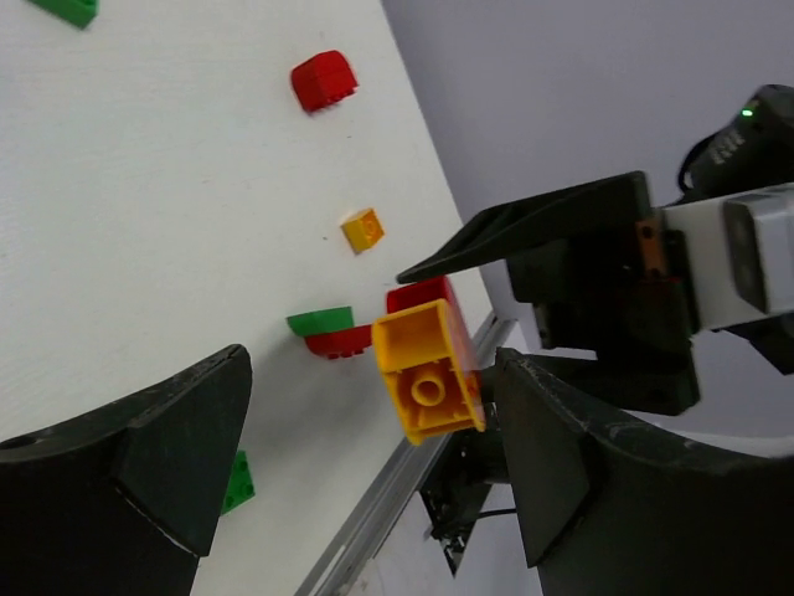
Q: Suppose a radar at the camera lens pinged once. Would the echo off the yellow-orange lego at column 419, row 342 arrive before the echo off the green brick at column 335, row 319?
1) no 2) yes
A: 2) yes
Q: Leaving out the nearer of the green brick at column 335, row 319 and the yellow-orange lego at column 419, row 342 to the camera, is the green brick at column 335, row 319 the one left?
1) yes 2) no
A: 1) yes
